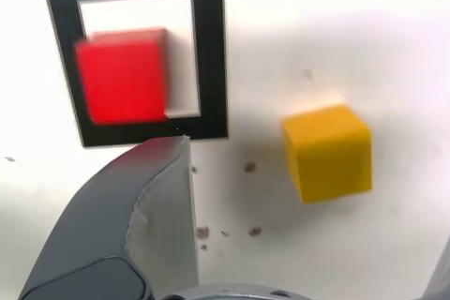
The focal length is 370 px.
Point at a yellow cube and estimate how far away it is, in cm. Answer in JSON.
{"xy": [326, 152], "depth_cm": 19.7}
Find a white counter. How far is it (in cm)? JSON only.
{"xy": [376, 34], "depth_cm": 20.4}
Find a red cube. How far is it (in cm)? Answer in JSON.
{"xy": [122, 76], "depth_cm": 17.9}
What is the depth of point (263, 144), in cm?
24.1
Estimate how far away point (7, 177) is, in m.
0.260
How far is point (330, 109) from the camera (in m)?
0.223
